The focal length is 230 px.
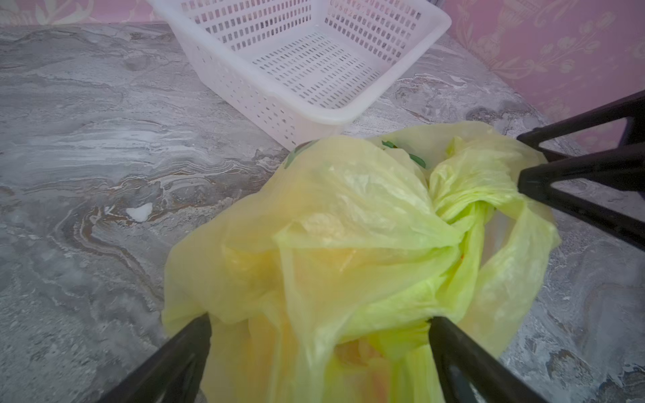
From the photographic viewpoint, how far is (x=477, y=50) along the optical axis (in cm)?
60.3

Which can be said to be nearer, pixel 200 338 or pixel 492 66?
pixel 200 338

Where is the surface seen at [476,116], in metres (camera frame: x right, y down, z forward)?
(0.294, -0.143, 0.425)

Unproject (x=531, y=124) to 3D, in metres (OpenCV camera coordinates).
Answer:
(0.426, -0.138, 0.456)

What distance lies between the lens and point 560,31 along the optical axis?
47.4 cm

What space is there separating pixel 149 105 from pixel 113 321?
22.8 centimetres

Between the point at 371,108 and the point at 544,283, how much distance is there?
314 millimetres

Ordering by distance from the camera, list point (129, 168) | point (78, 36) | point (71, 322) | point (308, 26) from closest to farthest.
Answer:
point (71, 322), point (129, 168), point (78, 36), point (308, 26)

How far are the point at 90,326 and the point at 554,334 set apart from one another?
432mm

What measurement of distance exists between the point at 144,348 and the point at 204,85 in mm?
293

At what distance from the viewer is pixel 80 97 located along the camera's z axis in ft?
0.866

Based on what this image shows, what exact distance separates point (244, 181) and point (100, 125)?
0.554 ft

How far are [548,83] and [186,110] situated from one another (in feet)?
2.409

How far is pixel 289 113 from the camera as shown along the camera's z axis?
0.677 ft

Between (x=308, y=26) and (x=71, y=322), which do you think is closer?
(x=71, y=322)

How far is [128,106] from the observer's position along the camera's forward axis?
0.272 meters

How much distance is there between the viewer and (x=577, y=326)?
25.4 centimetres

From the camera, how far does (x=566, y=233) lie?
323mm

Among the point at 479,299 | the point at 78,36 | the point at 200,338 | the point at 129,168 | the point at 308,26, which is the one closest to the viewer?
the point at 200,338

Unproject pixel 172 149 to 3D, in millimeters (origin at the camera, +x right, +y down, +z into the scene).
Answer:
(-167, -51, 256)

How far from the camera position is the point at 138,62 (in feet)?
1.021

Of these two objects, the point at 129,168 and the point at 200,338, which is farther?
the point at 129,168

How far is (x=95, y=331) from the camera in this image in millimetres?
168
